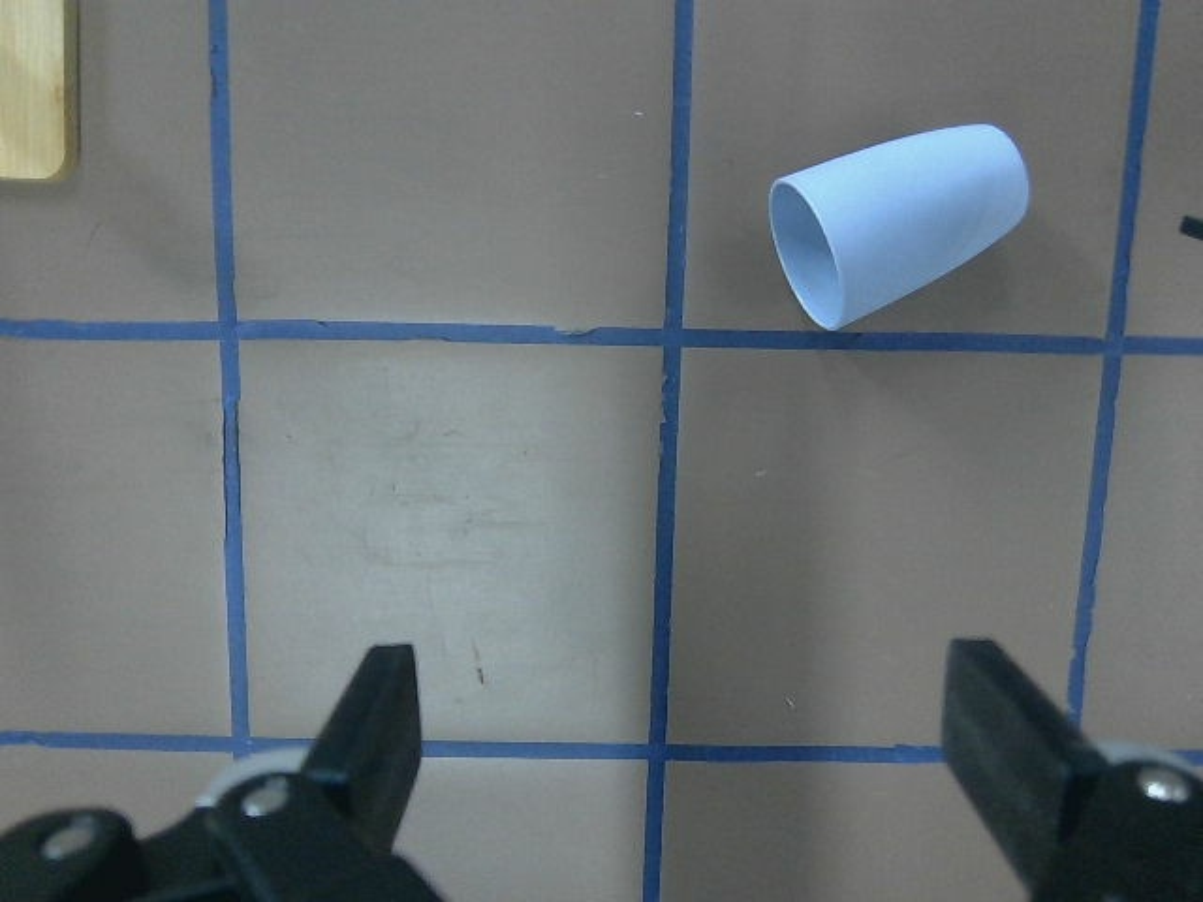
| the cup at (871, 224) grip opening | 7.1 cm |
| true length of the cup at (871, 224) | 12.3 cm |
